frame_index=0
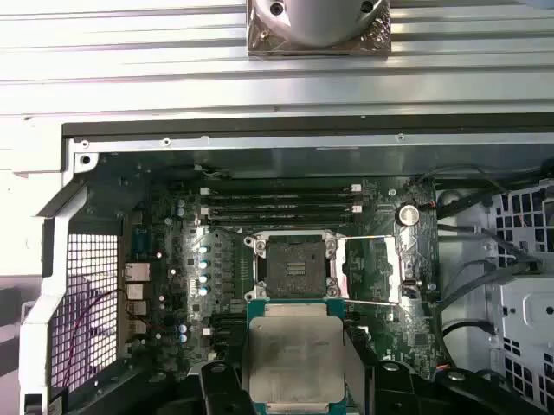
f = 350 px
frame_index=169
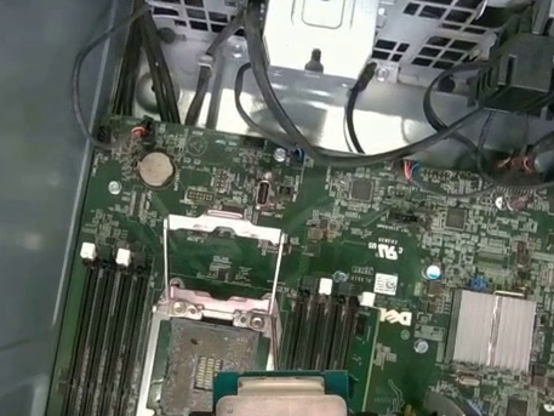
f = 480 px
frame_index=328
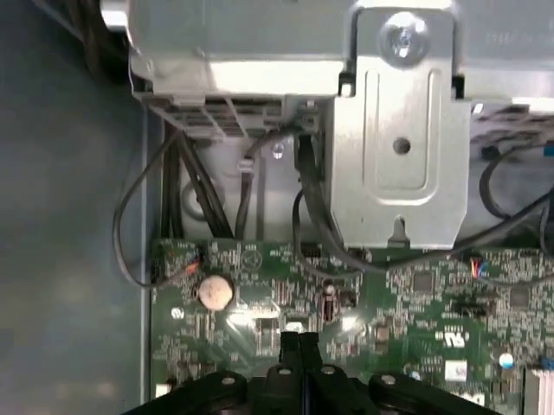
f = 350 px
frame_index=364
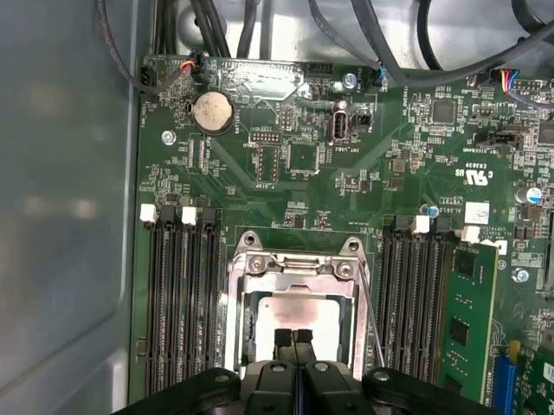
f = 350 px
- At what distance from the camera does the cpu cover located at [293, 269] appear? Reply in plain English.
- The distance from the camera to the cpu cover located at [293, 269] is 7.1 inches.
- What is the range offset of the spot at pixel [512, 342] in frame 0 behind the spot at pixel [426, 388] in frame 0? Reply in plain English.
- From the viewpoint, the spot at pixel [512, 342] in frame 0 is farther than the spot at pixel [426, 388] in frame 0 by approximately 8.6 inches.
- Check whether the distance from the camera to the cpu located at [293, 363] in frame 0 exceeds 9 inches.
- no
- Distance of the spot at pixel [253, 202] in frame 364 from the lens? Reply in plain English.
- The depth of the spot at pixel [253, 202] in frame 364 is 7.3 inches.
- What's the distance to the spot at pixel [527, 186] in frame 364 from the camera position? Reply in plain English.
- The range from the camera to the spot at pixel [527, 186] in frame 364 is 7.3 inches.
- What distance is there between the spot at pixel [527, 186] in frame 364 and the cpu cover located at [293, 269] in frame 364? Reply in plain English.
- The actual distance between the spot at pixel [527, 186] in frame 364 and the cpu cover located at [293, 269] in frame 364 is close to 5.3 inches.
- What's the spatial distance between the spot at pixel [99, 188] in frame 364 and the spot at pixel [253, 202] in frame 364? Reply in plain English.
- As the crow flies, the spot at pixel [99, 188] in frame 364 to the spot at pixel [253, 202] in frame 364 is 2.9 inches.
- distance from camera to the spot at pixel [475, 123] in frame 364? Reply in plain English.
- The camera depth at the spot at pixel [475, 123] in frame 364 is 7.2 inches.
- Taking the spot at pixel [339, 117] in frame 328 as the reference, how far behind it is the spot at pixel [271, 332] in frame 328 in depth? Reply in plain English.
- From the viewpoint, the spot at pixel [271, 332] in frame 328 is farther than the spot at pixel [339, 117] in frame 328 by approximately 3.4 inches.
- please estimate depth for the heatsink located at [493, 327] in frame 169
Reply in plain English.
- In camera coordinates, the heatsink located at [493, 327] in frame 169 has a depth of 10.8 inches.
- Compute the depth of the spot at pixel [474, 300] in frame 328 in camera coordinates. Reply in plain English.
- The spot at pixel [474, 300] in frame 328 appears at a camera distance of 8.0 inches.
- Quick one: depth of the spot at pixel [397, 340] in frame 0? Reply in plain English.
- The depth of the spot at pixel [397, 340] in frame 0 is 13.2 inches.
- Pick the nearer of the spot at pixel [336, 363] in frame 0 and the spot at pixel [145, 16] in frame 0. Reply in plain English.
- Out of the spot at pixel [336, 363] in frame 0 and the spot at pixel [145, 16] in frame 0, closest to the camera is the spot at pixel [336, 363] in frame 0.
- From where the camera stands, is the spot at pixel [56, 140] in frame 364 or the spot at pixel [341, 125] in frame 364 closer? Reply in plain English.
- Between the spot at pixel [56, 140] in frame 364 and the spot at pixel [341, 125] in frame 364, the one closer to the camera is the spot at pixel [56, 140] in frame 364.
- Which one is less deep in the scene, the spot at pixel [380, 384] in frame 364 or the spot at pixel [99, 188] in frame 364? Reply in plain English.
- Of the spot at pixel [380, 384] in frame 364 and the spot at pixel [99, 188] in frame 364, the camera is closer to the spot at pixel [380, 384] in frame 364.
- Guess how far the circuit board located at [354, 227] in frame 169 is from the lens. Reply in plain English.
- The distance between the lens and the circuit board located at [354, 227] in frame 169 is 11.4 inches.
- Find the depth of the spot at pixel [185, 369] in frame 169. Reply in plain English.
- The spot at pixel [185, 369] in frame 169 sits 10.6 inches from the camera.
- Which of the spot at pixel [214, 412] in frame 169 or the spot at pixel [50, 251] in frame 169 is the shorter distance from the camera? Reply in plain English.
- Between the spot at pixel [50, 251] in frame 169 and the spot at pixel [214, 412] in frame 169, the nearer to the camera turns out to be the spot at pixel [214, 412] in frame 169.
